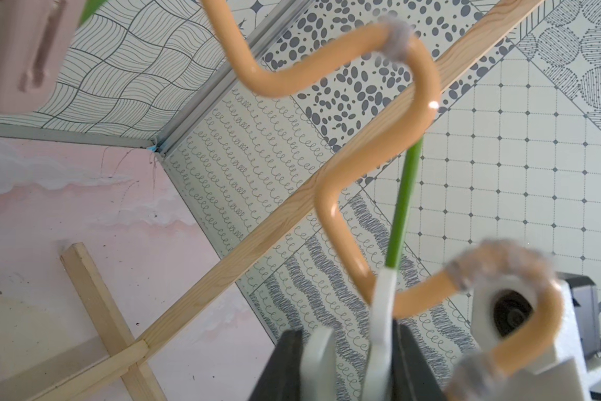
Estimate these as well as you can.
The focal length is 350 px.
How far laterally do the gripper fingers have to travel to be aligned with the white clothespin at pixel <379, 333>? right: 0.008 metres
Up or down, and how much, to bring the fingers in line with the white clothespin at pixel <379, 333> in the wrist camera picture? up: 0.013 metres
